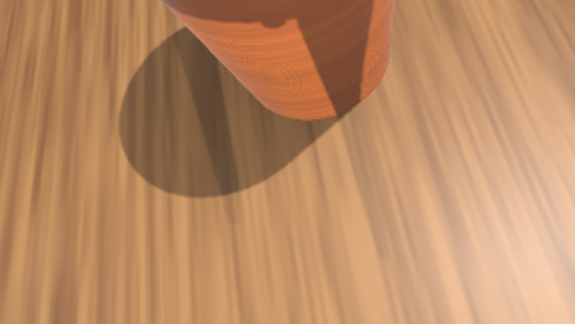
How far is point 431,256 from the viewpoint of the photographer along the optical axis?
0.336ft

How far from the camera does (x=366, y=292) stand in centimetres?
10.4

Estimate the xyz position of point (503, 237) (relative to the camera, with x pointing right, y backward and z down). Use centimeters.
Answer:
(6.2, -9.8, 2.2)

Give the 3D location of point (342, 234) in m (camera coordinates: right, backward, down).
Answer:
(0.017, -0.114, 0.023)

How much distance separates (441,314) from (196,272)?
0.249 ft

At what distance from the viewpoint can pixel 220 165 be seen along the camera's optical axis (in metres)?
0.140

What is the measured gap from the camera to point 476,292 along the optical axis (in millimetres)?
94

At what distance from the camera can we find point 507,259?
9.5 centimetres

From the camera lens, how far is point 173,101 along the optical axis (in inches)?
6.30

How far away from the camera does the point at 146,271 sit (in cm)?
13.0

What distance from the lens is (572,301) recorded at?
8.5 cm

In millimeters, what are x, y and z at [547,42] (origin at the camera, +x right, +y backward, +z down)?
(89, -121, -41)

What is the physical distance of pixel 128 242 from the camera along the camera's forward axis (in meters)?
0.138
